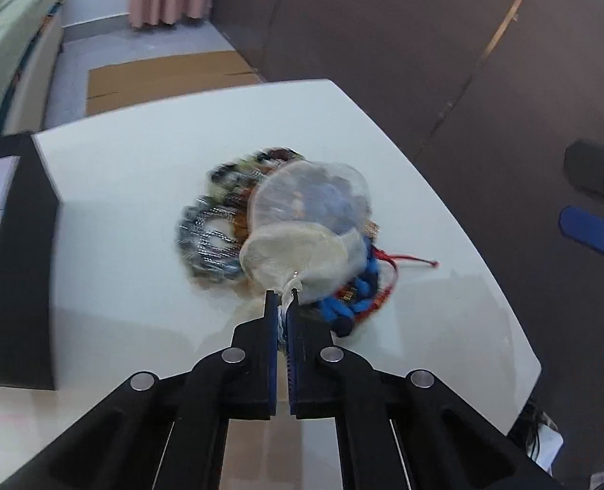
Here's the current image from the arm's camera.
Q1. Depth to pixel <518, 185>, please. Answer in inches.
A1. 17.1 inches

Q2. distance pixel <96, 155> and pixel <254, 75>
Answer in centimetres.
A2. 108.3 centimetres

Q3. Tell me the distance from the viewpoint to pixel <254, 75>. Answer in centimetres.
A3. 103.7 centimetres

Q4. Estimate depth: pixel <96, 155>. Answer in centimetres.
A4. 15.8 centimetres

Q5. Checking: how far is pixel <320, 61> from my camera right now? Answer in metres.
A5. 0.743 metres

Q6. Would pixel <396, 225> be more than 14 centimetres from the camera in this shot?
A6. yep

